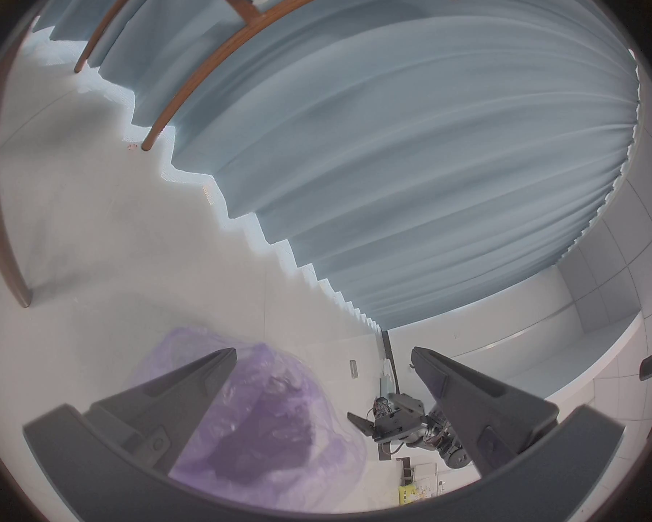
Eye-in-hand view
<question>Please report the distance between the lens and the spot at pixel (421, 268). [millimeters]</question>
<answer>1025 millimeters</answer>
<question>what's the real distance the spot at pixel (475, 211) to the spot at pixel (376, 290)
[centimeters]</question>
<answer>74 centimeters</answer>
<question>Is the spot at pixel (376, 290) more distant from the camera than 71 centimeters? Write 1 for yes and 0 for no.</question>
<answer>1</answer>
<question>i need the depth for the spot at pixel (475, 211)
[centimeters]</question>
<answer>70 centimeters</answer>
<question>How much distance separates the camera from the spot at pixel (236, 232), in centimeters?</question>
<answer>56 centimeters</answer>
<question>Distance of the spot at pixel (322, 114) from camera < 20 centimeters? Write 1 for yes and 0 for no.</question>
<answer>0</answer>
